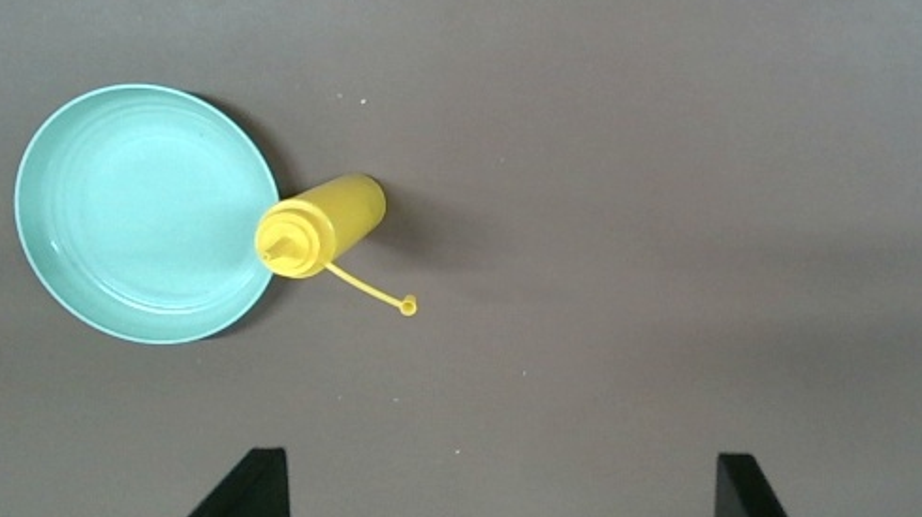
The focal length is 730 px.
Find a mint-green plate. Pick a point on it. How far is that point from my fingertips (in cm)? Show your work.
Where the fingertips would meet: at (509, 469), depth ≈ 16.4 cm
Mint-green plate: at (145, 190), depth ≈ 55.8 cm
Forward = object depth - fingertip depth = 55.8 - 16.4 = 39.4 cm
Right of the fingertips ≈ -30.7 cm
Down from the fingertips ≈ -7.0 cm
Straight-line distance = √(forward² + right² + down²) = √(39.4² + (-30.7)² + (-7.0)²) = 50.4 cm
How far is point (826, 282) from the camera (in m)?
0.576
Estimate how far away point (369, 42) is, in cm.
54.3
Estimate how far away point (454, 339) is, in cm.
58.3
